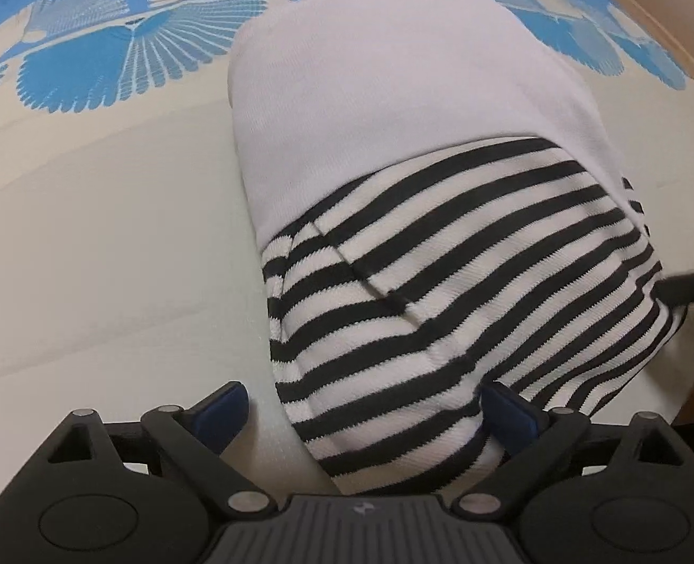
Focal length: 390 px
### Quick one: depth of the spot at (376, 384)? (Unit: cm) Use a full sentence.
The range from the camera to the spot at (376, 384) is 13.0 centimetres.

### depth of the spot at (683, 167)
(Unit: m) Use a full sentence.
Along the camera's viewing axis, the spot at (683, 167) is 0.343 metres out.

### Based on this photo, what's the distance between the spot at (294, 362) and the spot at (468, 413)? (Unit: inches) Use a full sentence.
The direct distance between the spot at (294, 362) and the spot at (468, 413) works out to 2.6 inches.

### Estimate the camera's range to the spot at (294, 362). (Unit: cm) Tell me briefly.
The spot at (294, 362) sits 14.4 centimetres from the camera.

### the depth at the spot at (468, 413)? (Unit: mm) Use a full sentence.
Seen from the camera, the spot at (468, 413) lies at a depth of 126 millimetres.

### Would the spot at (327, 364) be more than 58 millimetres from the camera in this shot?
Yes.

